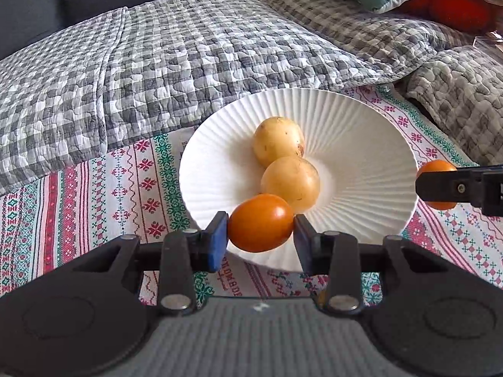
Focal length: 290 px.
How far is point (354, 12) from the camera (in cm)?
49.1
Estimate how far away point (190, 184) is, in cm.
23.3
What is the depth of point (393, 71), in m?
0.360
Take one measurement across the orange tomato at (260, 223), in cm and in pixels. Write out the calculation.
Actual size ≈ 2.9 cm
Edge pixels: (249, 199), (272, 248)
Size in the image = sqrt((272 - 249)^2 + (248 - 199)^2) = 54 px
